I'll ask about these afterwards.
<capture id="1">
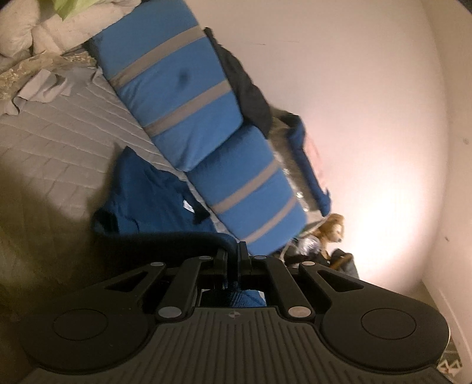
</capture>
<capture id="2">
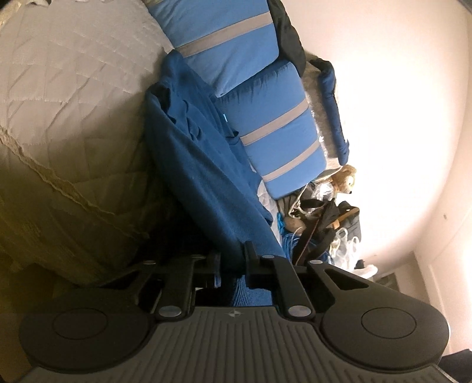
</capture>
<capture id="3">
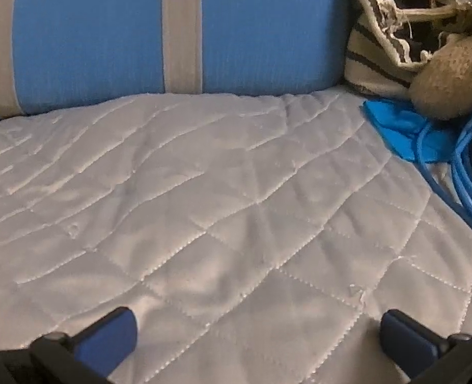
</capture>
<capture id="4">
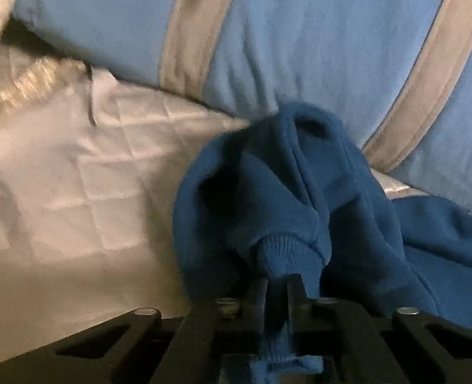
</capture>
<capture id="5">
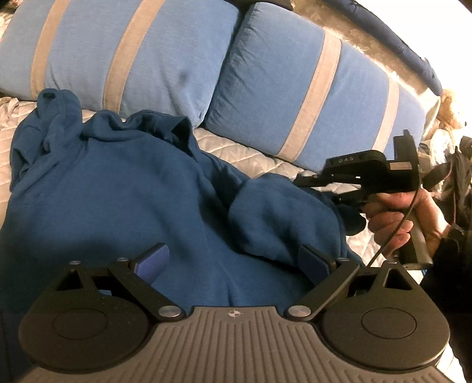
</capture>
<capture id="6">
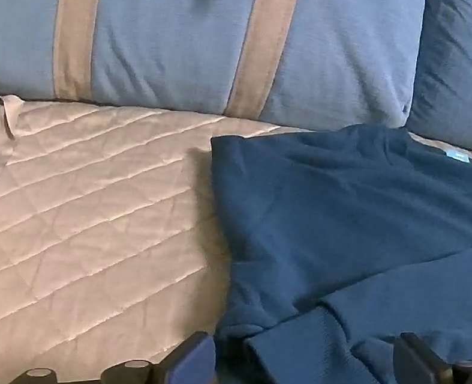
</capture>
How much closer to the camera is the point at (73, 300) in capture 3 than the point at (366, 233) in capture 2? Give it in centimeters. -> 186.0 centimetres.
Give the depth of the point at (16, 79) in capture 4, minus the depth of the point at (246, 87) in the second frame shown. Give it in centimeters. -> -36.9 centimetres.
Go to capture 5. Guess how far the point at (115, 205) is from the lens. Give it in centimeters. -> 22.6 centimetres.
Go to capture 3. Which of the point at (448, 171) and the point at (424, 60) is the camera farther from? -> The point at (424, 60).
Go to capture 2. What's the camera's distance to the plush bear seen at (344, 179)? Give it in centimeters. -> 127.6 centimetres.
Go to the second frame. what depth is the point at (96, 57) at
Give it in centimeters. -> 21.9 centimetres.
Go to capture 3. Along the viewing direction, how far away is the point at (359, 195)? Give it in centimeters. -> 22.9 centimetres.
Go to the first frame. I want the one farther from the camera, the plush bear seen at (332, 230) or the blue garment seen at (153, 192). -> The plush bear.
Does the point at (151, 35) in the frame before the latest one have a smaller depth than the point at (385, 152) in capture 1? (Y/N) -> Y.
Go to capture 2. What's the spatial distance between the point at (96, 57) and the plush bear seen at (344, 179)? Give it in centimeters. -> 139.3 centimetres.
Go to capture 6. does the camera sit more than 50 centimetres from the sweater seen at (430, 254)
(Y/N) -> N.
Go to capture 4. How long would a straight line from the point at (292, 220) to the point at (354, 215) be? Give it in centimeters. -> 4.7 centimetres.
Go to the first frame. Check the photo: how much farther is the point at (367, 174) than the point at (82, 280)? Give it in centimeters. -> 101.1 centimetres.
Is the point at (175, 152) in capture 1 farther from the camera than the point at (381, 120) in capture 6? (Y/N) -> Y.
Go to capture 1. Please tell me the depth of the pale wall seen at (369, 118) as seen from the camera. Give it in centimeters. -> 105.6 centimetres.
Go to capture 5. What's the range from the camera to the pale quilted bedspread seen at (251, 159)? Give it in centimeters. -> 42.8 centimetres.
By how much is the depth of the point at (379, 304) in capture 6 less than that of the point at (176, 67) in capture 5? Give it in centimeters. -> 6.5 centimetres.
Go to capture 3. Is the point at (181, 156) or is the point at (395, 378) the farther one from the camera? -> The point at (181, 156).
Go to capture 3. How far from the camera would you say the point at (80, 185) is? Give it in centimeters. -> 24.9 centimetres.
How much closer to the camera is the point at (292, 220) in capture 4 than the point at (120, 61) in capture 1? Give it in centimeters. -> 29.3 centimetres.
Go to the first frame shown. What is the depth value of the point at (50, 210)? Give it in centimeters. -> 23.9 centimetres.
